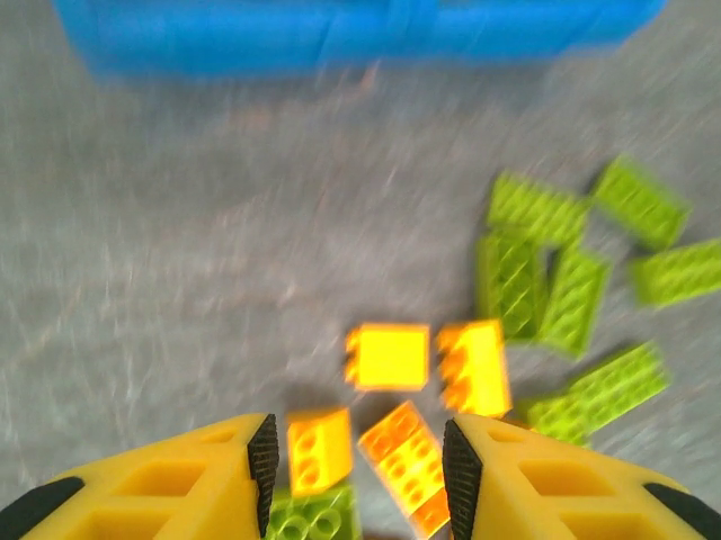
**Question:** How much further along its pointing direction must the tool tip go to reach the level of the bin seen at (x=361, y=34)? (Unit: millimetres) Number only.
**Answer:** 177

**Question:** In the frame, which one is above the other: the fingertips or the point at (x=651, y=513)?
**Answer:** the fingertips

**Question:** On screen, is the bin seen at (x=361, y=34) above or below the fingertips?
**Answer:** above

